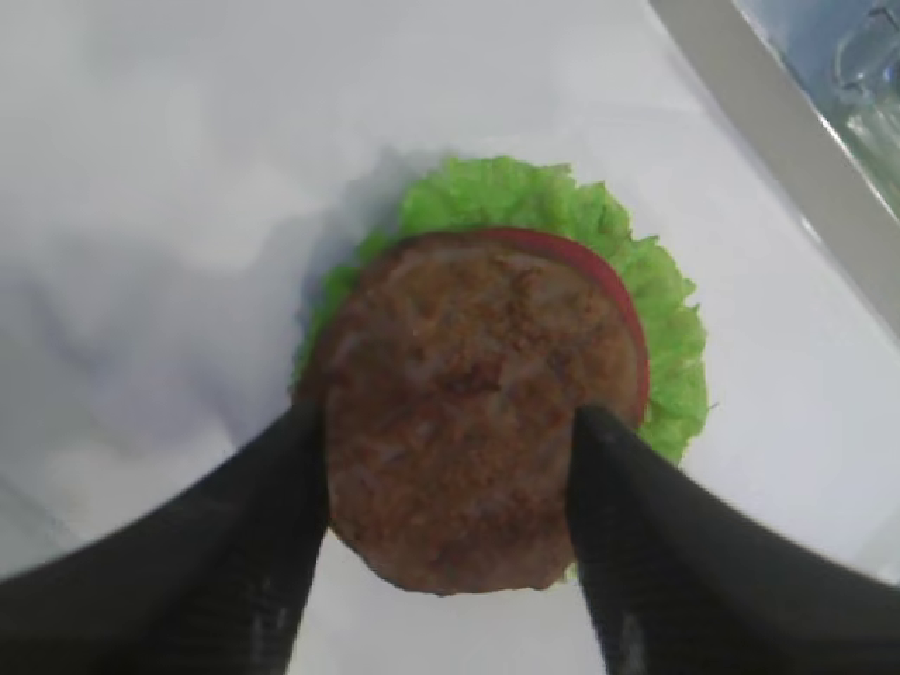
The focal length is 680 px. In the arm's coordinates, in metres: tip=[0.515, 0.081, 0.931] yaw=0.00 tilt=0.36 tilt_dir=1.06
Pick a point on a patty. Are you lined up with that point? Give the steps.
Patty: at (485, 423)
Spot straight below the gripper: (425, 457)
Gap right in the image ≈ 0.013 m
Gap up in the image ≈ 0.007 m
Image right, in the arm's axes = (cos(yaw), sin(yaw)) = (cos(0.00), sin(0.00)) = (1.000, 0.000)
Image up, in the arm's axes = (-sin(yaw), cos(yaw)) = (0.000, 1.000)
Move = gap right · image right + gap up · image up = 0.013 · (1.000, 0.000) + 0.007 · (0.000, 1.000) = (0.013, 0.007) m
New position = tip + move = (0.515, 0.081) + (0.013, 0.007) = (0.528, 0.088) m
Length of the move = √(0.013² + 0.007²) = 0.015 m
Lined up (within 0.02 m)? 0.015 < 0.02, so yes
